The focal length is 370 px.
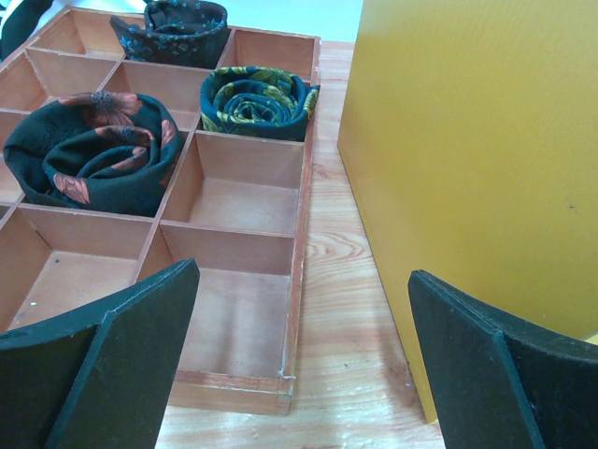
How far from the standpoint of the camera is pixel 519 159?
0.121 m

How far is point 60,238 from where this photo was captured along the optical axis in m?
0.237

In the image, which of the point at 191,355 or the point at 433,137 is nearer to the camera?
the point at 433,137

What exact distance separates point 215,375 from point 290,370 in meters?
0.036

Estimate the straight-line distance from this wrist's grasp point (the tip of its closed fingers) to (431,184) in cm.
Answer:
8.0

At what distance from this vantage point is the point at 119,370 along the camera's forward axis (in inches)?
3.46

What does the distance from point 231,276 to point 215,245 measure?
28mm

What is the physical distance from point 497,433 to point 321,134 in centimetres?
30.5

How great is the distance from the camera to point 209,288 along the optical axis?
0.794 ft

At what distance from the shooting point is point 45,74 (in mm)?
326

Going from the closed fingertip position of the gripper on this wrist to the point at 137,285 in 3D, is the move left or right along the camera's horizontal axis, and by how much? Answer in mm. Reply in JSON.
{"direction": "left", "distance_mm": 51}

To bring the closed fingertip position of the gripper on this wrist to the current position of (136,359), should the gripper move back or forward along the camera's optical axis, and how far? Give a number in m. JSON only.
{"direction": "back", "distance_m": 0.052}

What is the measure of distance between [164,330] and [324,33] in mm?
465

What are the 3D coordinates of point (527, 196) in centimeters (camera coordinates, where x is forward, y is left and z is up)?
(11.8, -7.3, 1.0)

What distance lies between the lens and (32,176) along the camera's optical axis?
213 millimetres

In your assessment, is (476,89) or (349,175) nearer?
(476,89)

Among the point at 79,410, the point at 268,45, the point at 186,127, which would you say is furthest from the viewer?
the point at 268,45

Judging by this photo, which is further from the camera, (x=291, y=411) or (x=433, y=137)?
(x=291, y=411)

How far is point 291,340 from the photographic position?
0.586 ft

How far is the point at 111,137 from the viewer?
247mm

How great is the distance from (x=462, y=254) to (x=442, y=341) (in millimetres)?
55

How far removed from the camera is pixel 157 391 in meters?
0.111

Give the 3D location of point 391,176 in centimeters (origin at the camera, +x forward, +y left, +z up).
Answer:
(22.5, -5.3, 3.2)

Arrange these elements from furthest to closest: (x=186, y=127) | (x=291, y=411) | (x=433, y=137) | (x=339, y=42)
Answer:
(x=339, y=42) → (x=186, y=127) → (x=291, y=411) → (x=433, y=137)

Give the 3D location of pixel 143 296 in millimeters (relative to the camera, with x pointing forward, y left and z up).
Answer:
(102, 45, -19)

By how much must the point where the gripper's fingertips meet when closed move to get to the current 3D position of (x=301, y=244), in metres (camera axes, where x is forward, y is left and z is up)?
(0.068, 0.001, 0.009)

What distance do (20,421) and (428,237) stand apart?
0.554 feet
